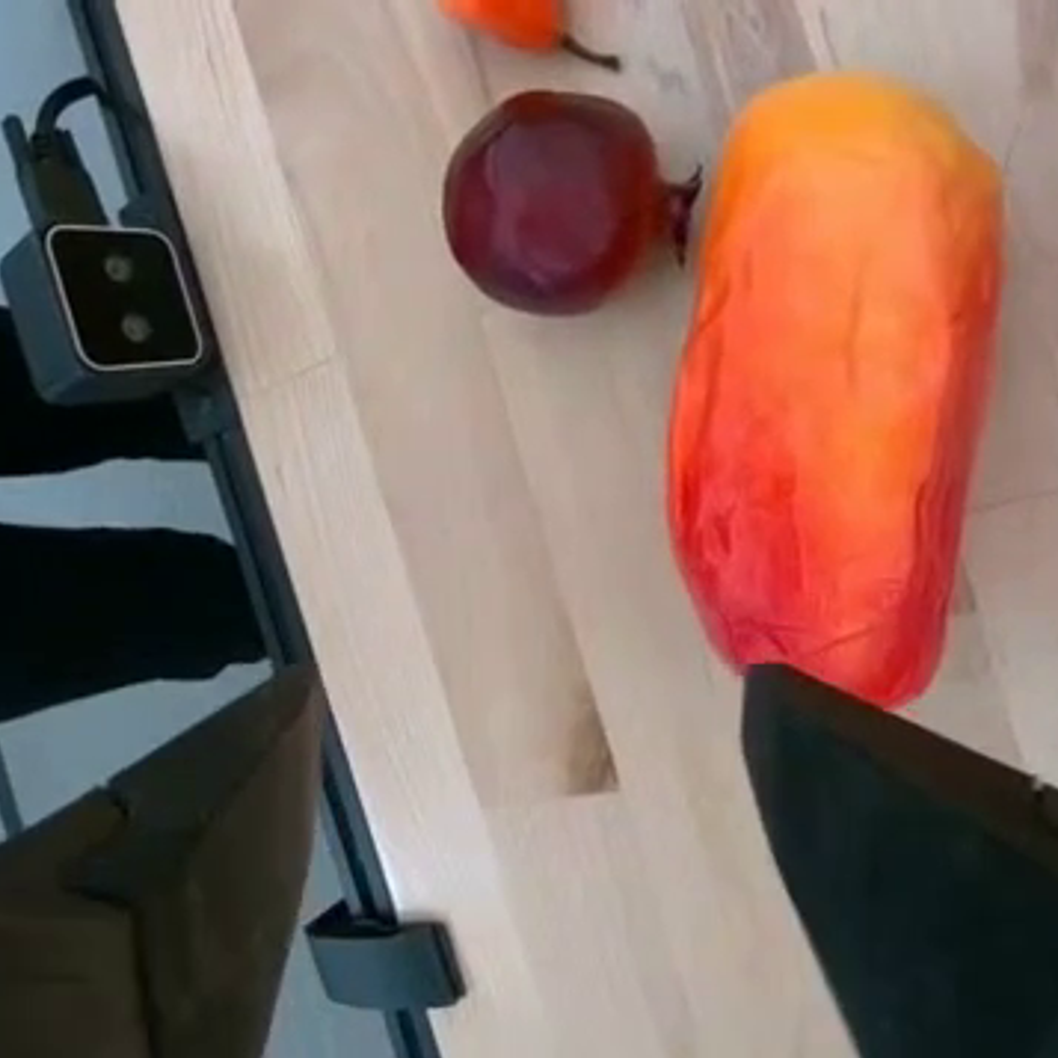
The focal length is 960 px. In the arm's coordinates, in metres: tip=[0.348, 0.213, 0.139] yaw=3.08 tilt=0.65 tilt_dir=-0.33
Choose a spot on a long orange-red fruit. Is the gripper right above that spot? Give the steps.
Long orange-red fruit: pixel (834, 386)
Where the gripper would land: (763, 571)
Offset right in the image: about 0.010 m
Offset up in the image: about 0.034 m
Image right, in the arm's axes = (cos(yaw), sin(yaw)) = (cos(3.08), sin(3.08)) = (-0.998, 0.062)
Image up, in the arm's axes = (-sin(yaw), cos(yaw)) = (-0.062, -0.998)
Move = offset right * image right + offset up * image up = 0.010 * (-0.998, 0.062) + 0.034 * (-0.062, -0.998) = (-0.012, -0.033) m
Target = tip + move = (0.348, 0.213) + (-0.012, -0.033) = (0.336, 0.180) m
Distance to move = sqrt((-0.012)^2 + (-0.033)^2) = 0.035 m
Lined up (within 0.02 m)? 0.035 >= 0.02, so no
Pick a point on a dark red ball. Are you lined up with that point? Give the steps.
Dark red ball: pixel (558, 203)
Where the gripper would land: (763, 571)
Offset right in the image: about -0.047 m
Offset up in the image: about 0.068 m
Image right, in the arm's axes = (cos(yaw), sin(yaw)) = (cos(3.08), sin(3.08)) = (-0.998, 0.062)
Image up, in the arm's axes = (-sin(yaw), cos(yaw)) = (-0.062, -0.998)
Move = offset right * image right + offset up * image up = -0.047 * (-0.998, 0.062) + 0.068 * (-0.062, -0.998) = (0.043, -0.071) m
Target = tip + move = (0.348, 0.213) + (0.043, -0.071) = (0.391, 0.142) m
Distance to move = sqrt(0.043^2 + (-0.071)^2) = 0.083 m
Lined up (within 0.02 m)? 0.083 >= 0.02, so no
